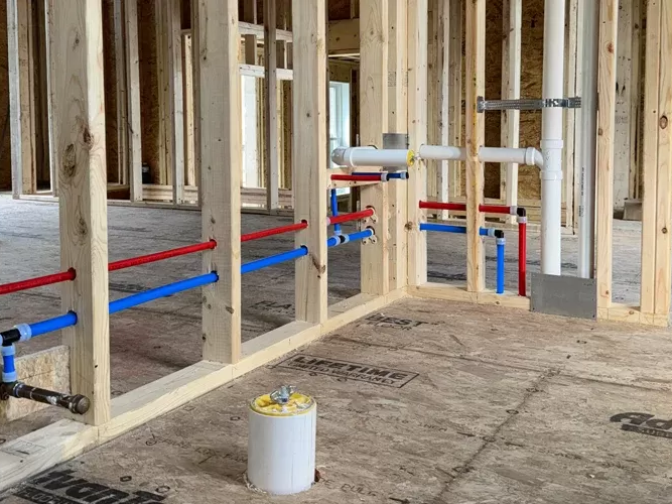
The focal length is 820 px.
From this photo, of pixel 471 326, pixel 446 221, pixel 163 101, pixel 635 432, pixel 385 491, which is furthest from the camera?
pixel 163 101

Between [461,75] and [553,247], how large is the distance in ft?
16.8

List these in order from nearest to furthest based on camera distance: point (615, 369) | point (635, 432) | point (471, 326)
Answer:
1. point (635, 432)
2. point (615, 369)
3. point (471, 326)

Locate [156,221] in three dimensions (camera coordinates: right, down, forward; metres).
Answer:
(-1.67, -0.29, 7.64)

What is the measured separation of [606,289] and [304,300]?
4.65 feet

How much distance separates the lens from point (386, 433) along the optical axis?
2445 millimetres

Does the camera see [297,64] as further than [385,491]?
Yes

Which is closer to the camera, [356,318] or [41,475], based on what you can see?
[41,475]

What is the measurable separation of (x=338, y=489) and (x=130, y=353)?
1.50 m

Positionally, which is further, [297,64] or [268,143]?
[268,143]

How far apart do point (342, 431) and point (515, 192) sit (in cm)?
451

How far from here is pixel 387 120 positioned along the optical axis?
13.6 ft

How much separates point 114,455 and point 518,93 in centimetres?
487

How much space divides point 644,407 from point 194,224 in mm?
5369

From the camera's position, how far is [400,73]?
4.20 metres

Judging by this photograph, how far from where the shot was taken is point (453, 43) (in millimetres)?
8564

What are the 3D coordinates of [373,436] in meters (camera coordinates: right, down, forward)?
(0.11, 0.55, 2.42)

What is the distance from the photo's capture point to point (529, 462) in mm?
2224

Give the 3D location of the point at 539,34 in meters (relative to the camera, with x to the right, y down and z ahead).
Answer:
(2.08, -2.22, 8.37)

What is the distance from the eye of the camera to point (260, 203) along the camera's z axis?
906cm

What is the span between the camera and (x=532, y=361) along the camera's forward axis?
3.20 meters

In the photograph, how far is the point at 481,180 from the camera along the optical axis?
4156 mm

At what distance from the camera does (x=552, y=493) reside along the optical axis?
202 cm
